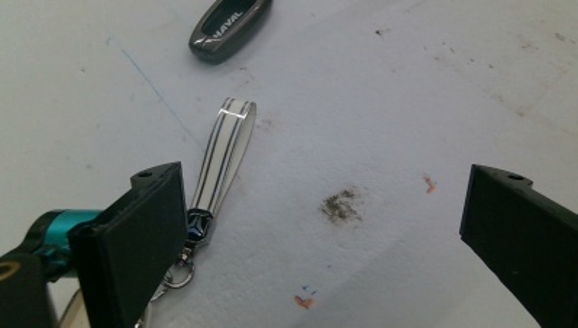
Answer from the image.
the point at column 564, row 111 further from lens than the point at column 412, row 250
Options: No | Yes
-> Yes
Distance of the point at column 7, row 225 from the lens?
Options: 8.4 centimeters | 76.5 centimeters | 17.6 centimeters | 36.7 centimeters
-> 17.6 centimeters
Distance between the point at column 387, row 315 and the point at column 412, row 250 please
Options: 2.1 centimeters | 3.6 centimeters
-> 3.6 centimeters
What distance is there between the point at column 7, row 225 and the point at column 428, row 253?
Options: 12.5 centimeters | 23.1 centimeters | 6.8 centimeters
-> 23.1 centimeters
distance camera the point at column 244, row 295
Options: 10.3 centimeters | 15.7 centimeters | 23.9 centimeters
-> 15.7 centimeters
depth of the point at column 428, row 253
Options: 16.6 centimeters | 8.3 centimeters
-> 16.6 centimeters
